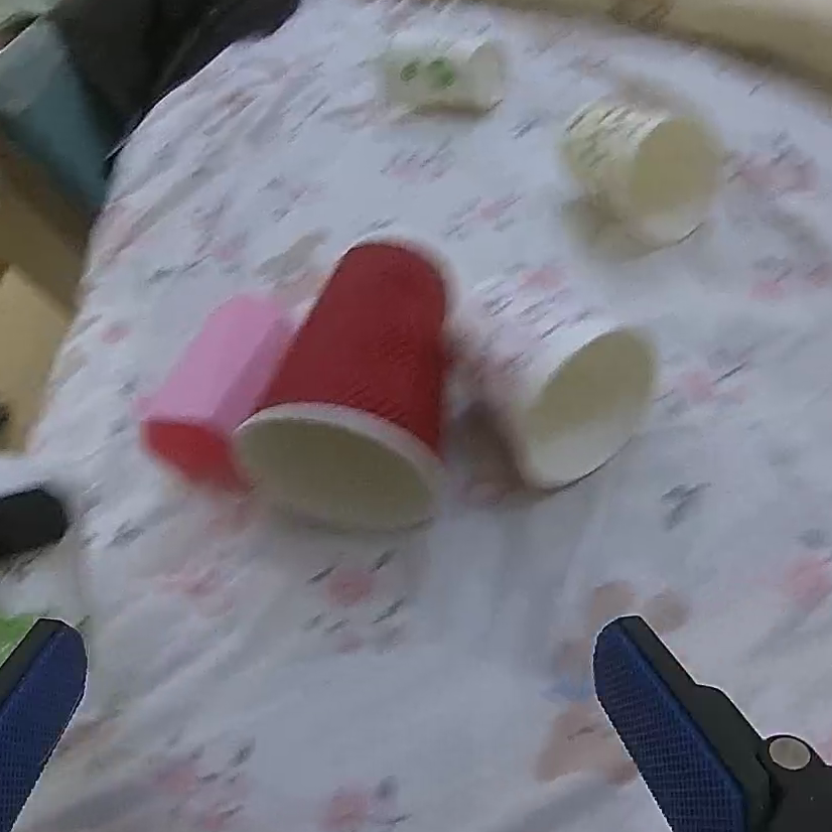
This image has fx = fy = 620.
Can you estimate how long the red cup at 343,434 is in m? Answer: 0.131
Which object, the pink cup at 221,375 or the patterned white cup at 422,71, has more distance to the camera? Answer: patterned white cup
Judging by the image, how wide do you think the red cup at 343,434 is in m? Answer: 0.067
